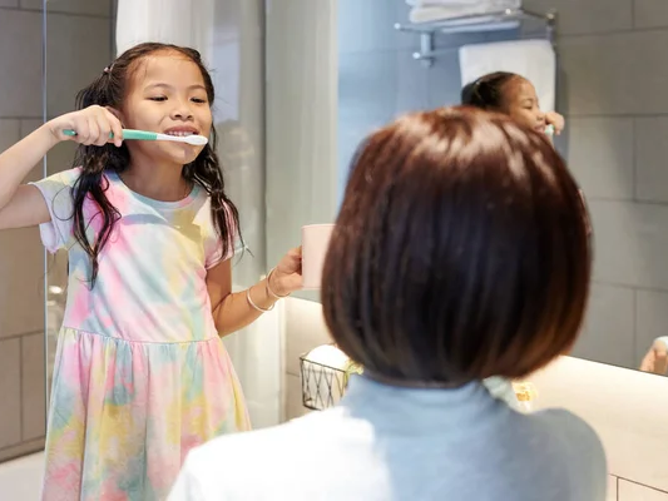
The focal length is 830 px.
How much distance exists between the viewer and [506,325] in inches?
19.5

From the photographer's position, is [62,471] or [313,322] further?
[313,322]

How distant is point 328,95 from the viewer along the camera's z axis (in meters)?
1.50

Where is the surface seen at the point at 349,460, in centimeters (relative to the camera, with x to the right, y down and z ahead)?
(1, 13, 51)

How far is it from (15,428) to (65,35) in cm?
93

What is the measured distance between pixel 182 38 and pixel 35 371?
0.98 metres

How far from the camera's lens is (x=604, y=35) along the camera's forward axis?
43.2 inches

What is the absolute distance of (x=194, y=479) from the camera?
1.62 ft

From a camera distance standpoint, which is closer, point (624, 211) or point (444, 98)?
point (624, 211)

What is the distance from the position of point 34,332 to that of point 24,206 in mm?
1080

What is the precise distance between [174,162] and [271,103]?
1.86ft

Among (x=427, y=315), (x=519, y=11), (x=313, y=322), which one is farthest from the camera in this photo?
(x=313, y=322)

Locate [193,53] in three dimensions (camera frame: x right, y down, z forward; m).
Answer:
(-0.19, -0.27, 1.14)

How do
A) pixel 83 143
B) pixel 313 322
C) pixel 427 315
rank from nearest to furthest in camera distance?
1. pixel 427 315
2. pixel 83 143
3. pixel 313 322

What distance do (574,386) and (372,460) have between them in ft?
2.49

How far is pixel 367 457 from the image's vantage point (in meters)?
0.51

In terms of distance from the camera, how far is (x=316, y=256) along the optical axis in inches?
42.5

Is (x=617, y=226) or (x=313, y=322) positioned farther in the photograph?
(x=313, y=322)

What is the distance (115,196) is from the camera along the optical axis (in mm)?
1051

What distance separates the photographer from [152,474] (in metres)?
1.03

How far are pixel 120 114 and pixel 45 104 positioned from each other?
60 centimetres

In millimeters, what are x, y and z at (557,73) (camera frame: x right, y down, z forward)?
(306, -243, 1139)

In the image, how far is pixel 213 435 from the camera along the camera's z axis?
3.51 ft
